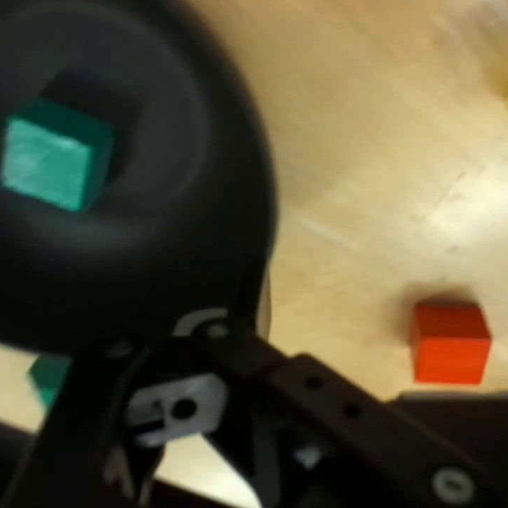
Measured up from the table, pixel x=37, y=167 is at 0.033 metres.
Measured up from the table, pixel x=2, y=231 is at 0.026 metres.
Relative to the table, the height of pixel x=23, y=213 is 0.016 metres.
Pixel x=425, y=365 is 0.026 metres above the table.
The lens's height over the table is 0.216 metres.
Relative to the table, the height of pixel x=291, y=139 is 0.000 metres.
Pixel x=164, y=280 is 0.036 metres above the table.
